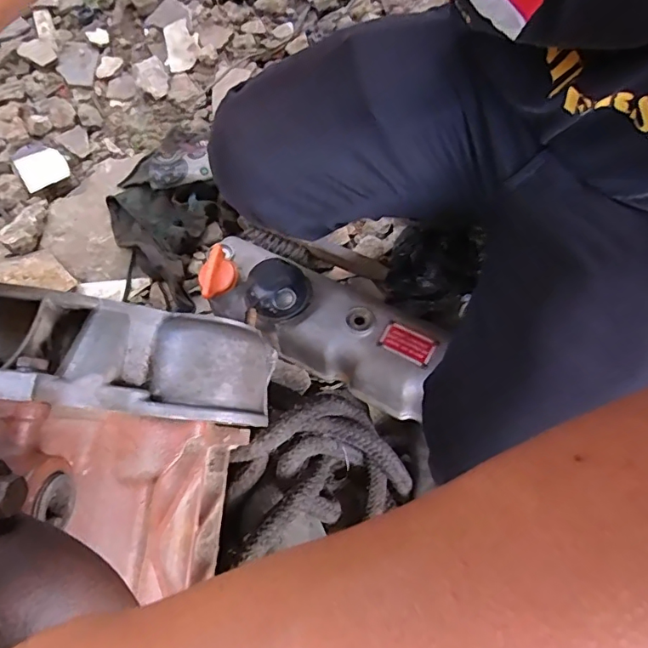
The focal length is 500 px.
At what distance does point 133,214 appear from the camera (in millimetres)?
785

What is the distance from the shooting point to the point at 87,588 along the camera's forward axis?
176mm

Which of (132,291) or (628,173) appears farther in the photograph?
(132,291)

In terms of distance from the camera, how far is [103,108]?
2.915 ft

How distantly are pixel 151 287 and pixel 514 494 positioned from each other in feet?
2.46

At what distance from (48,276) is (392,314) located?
52.4 centimetres

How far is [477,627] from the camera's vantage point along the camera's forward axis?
3.31 inches

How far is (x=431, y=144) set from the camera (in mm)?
431

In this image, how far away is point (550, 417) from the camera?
0.35 metres

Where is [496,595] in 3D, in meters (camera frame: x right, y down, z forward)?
(0.030, 0.047, 0.086)

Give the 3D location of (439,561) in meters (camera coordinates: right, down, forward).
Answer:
(0.022, 0.044, 0.093)

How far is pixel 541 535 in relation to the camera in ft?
0.29

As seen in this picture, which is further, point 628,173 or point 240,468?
point 240,468

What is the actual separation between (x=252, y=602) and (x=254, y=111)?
413 millimetres

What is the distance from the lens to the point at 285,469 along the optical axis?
1.767ft

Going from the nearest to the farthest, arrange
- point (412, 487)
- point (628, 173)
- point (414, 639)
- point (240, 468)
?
point (414, 639) → point (628, 173) → point (240, 468) → point (412, 487)

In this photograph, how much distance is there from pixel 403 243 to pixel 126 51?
0.64 meters

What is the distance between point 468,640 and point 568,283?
34.1 cm

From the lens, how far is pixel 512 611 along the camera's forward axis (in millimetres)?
84

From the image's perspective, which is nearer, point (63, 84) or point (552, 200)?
point (552, 200)

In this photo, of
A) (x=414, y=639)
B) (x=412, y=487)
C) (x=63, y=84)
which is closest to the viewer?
(x=414, y=639)

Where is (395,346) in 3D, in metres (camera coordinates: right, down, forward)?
(0.087, 0.028, 0.609)

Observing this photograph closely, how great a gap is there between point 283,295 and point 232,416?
0.30 meters
